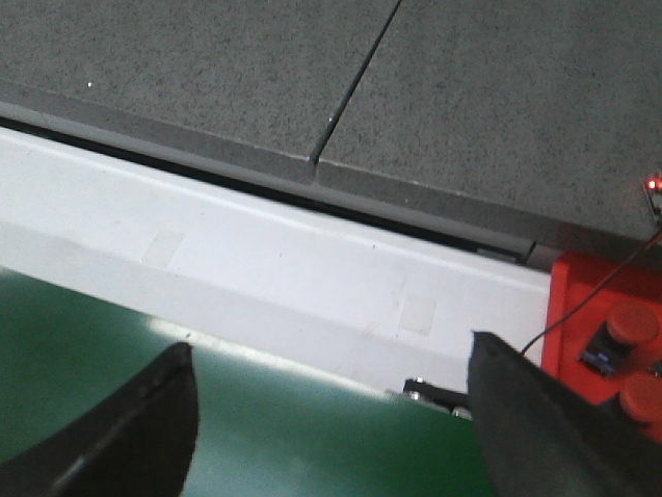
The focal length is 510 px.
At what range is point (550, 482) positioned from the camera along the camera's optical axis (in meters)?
0.08

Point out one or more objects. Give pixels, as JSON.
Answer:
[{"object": "thin wire", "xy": [584, 296]}]

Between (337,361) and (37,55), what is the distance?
48.6cm

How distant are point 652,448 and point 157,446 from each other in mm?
78

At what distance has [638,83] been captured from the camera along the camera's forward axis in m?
0.54

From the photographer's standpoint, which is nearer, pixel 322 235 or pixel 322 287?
pixel 322 287

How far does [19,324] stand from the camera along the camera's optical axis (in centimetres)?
42.4

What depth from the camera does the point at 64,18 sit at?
2.061ft

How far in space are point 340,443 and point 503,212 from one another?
9.52 inches

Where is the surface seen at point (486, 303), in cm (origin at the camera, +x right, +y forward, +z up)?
(15.2, 50.2, -5.3)

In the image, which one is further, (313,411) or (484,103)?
(484,103)

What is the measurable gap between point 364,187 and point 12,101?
429 mm

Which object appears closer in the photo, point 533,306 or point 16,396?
point 16,396

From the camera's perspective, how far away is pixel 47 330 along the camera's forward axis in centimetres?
42.1

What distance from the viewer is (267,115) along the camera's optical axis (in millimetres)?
523

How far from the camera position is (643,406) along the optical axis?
0.37 m

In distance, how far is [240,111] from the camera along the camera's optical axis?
52.7 cm

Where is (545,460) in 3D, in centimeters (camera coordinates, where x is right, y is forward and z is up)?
(3.3, 8.2, -3.3)
